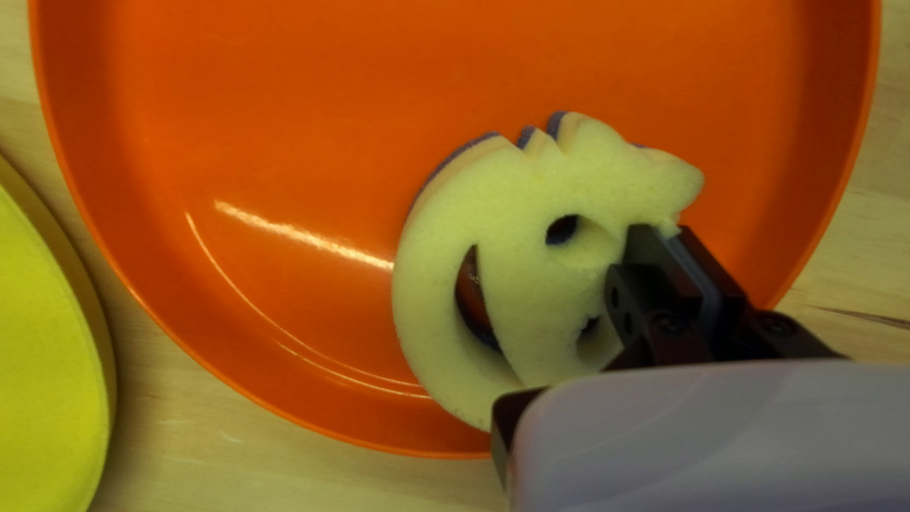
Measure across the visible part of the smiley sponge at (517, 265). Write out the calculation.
Real size: about 10.6 cm
Edge pixels: (440, 404), (599, 121)
Apparent size = sqrt((599 - 440)^2 + (404 - 121)^2) = 325 px
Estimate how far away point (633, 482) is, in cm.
6.4
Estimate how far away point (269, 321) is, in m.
0.198
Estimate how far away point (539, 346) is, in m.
0.167
